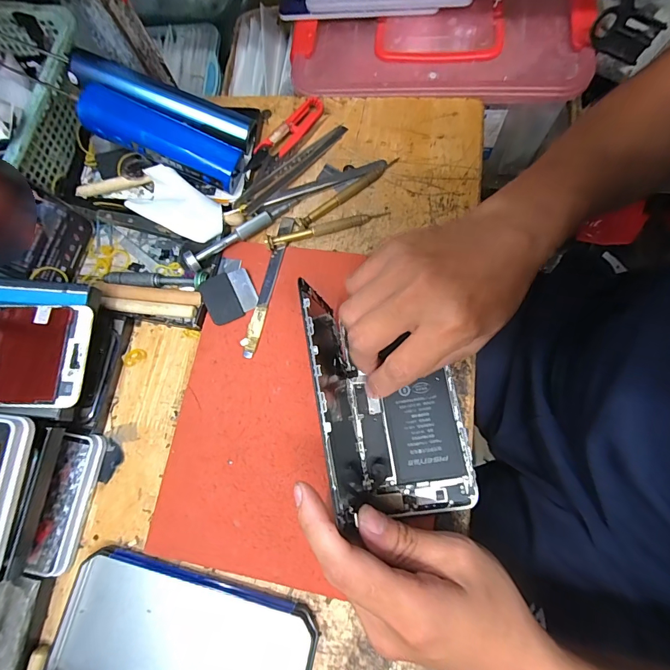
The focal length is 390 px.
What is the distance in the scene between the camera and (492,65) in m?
0.398

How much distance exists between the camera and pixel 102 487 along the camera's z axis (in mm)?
302

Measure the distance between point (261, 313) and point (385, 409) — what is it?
4.97 inches

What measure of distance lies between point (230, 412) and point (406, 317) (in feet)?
0.530

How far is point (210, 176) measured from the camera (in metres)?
0.332

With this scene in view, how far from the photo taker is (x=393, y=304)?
22.7 cm

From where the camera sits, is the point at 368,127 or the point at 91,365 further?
the point at 368,127

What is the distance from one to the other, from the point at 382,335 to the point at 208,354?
0.512 feet

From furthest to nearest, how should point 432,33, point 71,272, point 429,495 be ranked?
point 432,33 → point 71,272 → point 429,495

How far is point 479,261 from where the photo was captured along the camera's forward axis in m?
0.232

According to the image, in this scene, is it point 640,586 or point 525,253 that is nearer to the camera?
point 525,253

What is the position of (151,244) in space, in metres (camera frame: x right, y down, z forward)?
(-0.167, -0.082, 0.350)

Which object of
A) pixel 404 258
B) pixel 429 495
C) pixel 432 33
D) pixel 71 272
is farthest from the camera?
pixel 432 33

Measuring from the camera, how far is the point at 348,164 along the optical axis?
356 millimetres

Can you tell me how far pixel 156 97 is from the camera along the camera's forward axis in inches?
13.00

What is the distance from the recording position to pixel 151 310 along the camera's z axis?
1.056 ft

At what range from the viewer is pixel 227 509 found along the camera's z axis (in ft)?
0.929

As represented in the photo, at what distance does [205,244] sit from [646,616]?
478mm

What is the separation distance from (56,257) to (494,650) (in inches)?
16.25

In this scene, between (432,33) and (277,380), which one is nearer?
(277,380)

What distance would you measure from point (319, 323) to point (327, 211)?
10.3 cm

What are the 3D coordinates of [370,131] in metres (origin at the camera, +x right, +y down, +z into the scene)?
(0.033, -0.191, 0.362)

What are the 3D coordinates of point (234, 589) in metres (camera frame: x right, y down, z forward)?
(-0.070, 0.176, 0.266)
